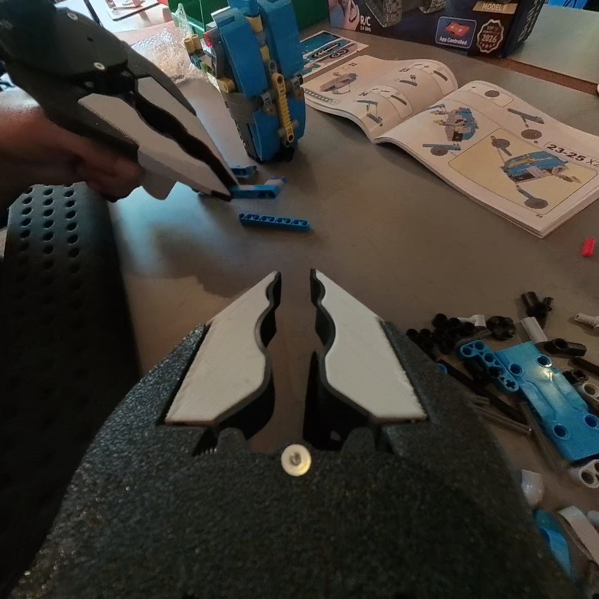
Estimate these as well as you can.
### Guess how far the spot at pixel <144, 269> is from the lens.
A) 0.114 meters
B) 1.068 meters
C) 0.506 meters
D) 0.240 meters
D)

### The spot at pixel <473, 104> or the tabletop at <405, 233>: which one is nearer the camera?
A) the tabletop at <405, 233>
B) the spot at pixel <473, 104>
A)

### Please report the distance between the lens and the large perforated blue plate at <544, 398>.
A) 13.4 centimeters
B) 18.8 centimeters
A)

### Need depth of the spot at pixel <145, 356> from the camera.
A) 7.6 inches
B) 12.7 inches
A)

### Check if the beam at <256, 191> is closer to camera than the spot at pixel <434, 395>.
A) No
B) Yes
A)

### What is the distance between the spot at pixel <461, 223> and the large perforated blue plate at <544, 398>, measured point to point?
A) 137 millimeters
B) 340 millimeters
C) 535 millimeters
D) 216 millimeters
A)

